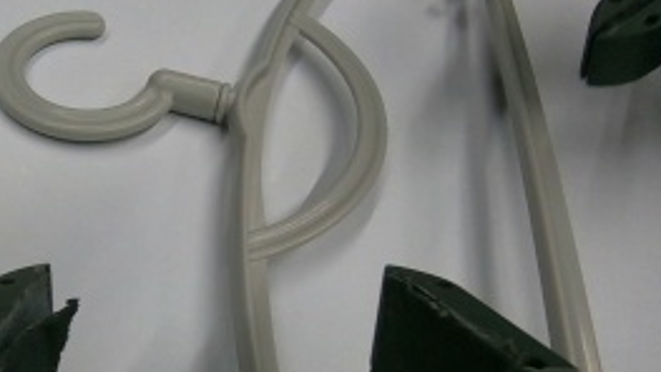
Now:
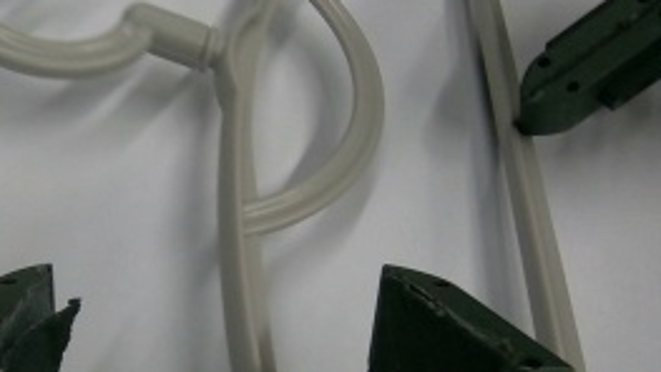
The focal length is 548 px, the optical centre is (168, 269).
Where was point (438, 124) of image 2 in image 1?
[451, 147]
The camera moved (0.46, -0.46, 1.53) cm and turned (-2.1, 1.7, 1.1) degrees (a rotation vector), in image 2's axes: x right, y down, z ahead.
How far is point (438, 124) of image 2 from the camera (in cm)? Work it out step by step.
Same point in image 1: (451, 147)
Lens distortion: small
With the camera's turn undone = (451, 147) rotated by (2.1, -1.7, -1.1) degrees = (431, 122)
Shift in x = 431 − 438 = -7 px, too small to triangulate
Estimated depth ≈ 20.0 cm
